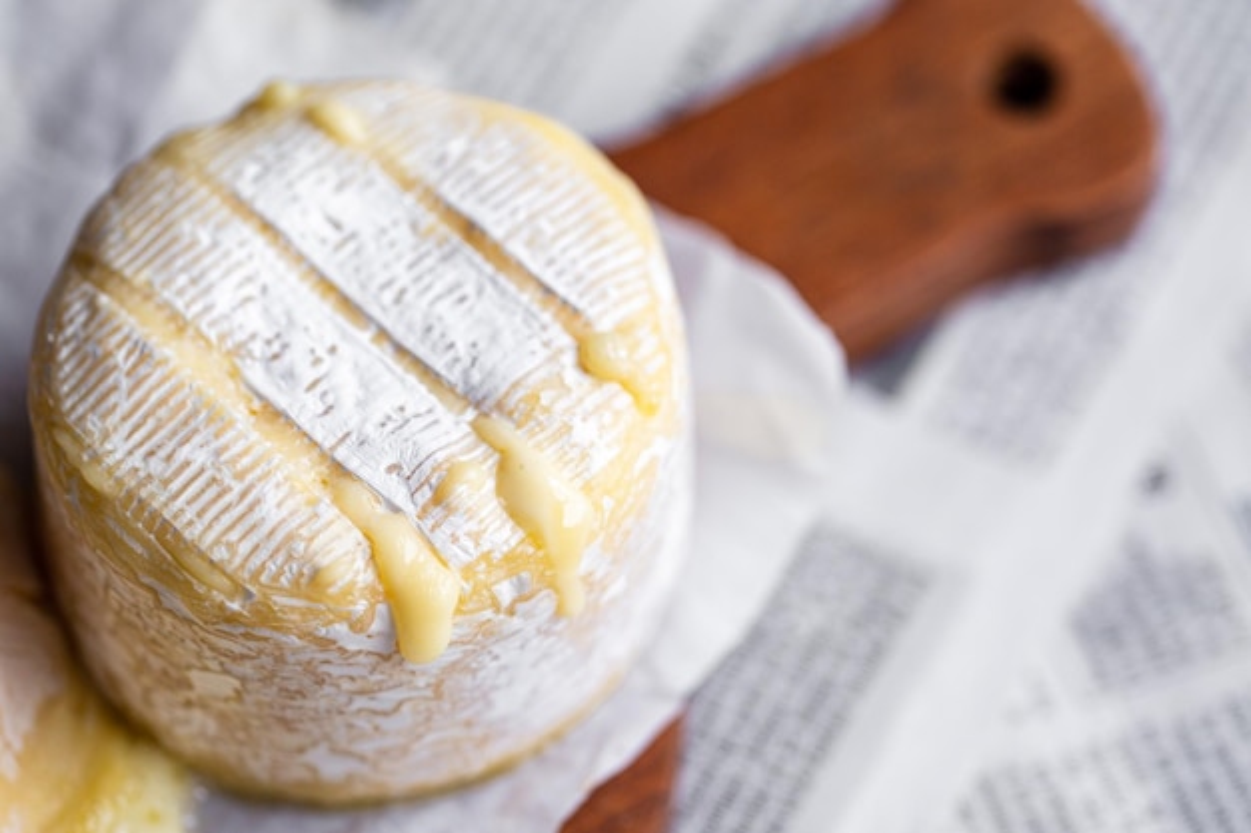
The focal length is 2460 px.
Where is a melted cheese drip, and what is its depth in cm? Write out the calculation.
Pixel: (542, 508)
Endpoints: (494, 418), (584, 602)
Size in the image = sqrt((584 - 494)^2 + (602 - 418)^2) = 205 px
Physical size: about 2.4 cm
Depth = focal length * physical size / size in the image = 2460 * 2.4 / 205 = 28.8 cm
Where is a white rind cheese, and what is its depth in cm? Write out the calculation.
Pixel: (360, 442)
Endpoints: (318, 802), (414, 88)
Size in the image = sqrt((414 - 318)^2 + (802 - 88)^2) = 720 px
Physical size: about 8.6 cm
Depth = focal length * physical size / size in the image = 2460 * 8.6 / 720 = 29.4 cm
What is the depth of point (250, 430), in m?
0.287
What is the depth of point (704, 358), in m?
0.353
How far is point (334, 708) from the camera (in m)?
0.293
